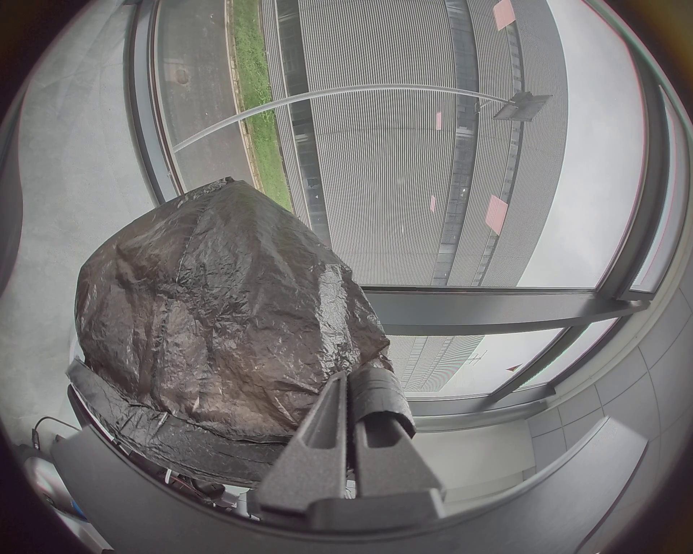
(1) the camera and pixel (450,409) less than 60cm apart?
[1] No
[2] Yes
Solution: [1]
(2) What is the distance between the camera and pixel (459,407)?
[1] 80cm
[2] 147cm
Solution: [2]
(3) What's the camera's distance to pixel (481,402)?
[1] 315cm
[2] 144cm
Solution: [2]
